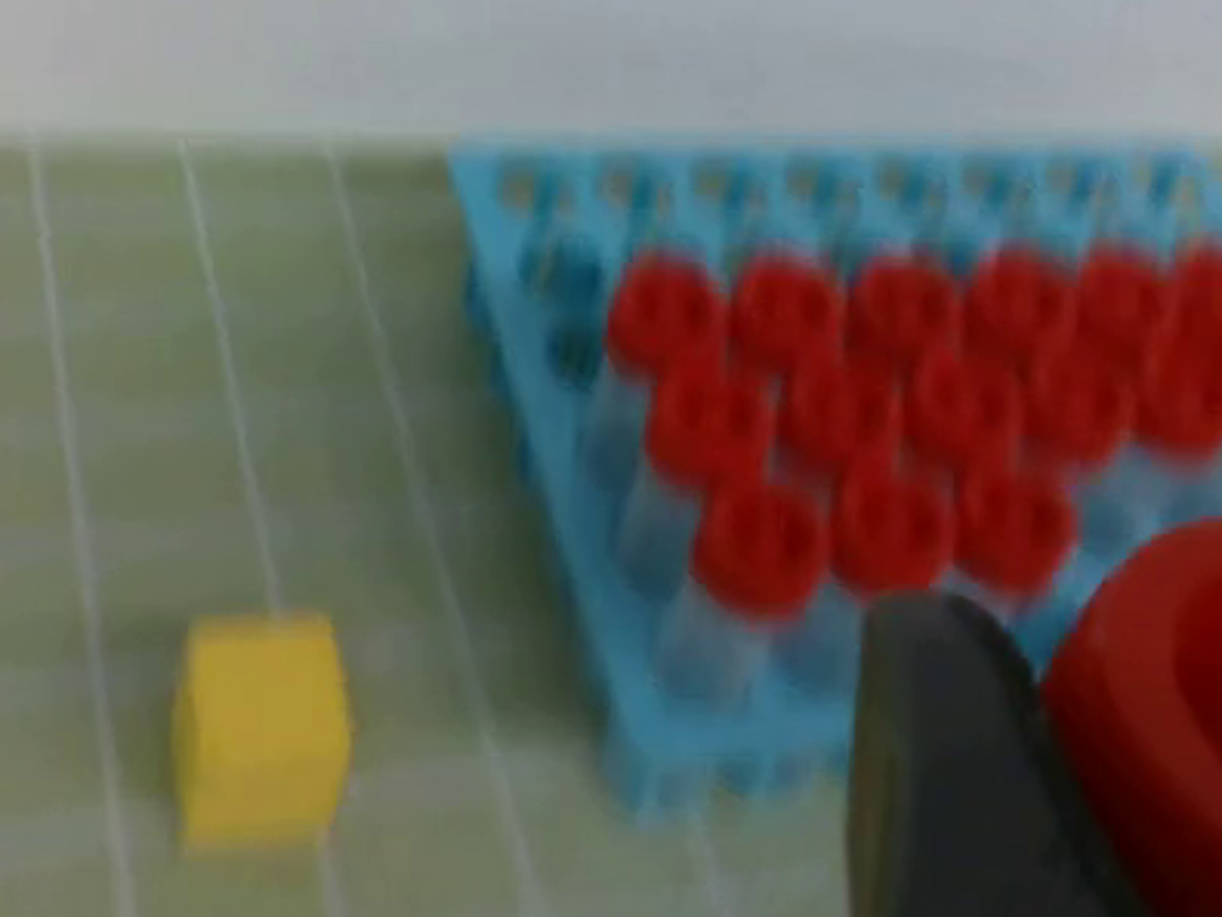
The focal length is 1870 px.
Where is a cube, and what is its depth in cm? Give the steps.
Location: (257, 702)
Edge pixels: (257, 620), (266, 845)
Size in the image = √((266 − 257)² + (845 − 620)²) = 225 px
True size ≈ 5.9 cm
Depth = focal length × true size ÷ size in the image = 1870 × 5.9 ÷ 225 = 49.0 cm
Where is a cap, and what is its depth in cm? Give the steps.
Location: (760, 538)
Edge pixels: (692, 548), (824, 560)
Size in the image = √((824 − 692)² + (560 − 548)²) = 133 px
True size ≈ 3.0 cm
Depth = focal length × true size ÷ size in the image = 1870 × 3.0 ÷ 133 = 42.2 cm
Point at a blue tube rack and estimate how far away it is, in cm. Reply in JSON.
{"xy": [560, 220], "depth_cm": 59.1}
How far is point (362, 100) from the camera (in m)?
0.66
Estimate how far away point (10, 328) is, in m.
0.59
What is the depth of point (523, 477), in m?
0.59
